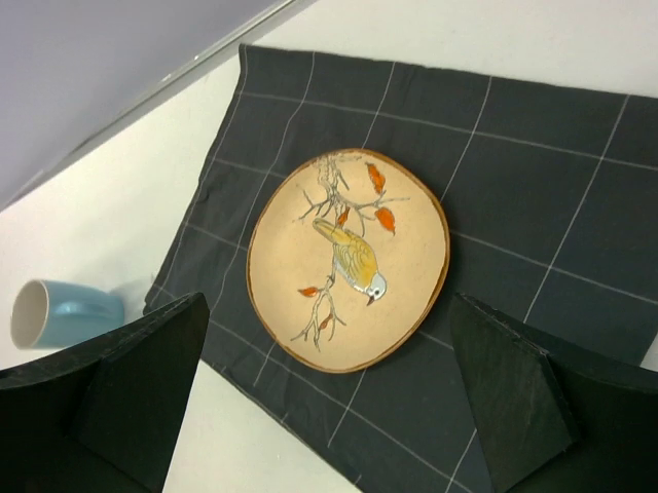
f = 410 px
Relative to the mug, is a rightward gripper move in the camera view a move toward or away from it?
away from
With the camera's leftward direction counted as positive, is the sideways correction the gripper needs to line up with the mug positive or negative?
positive
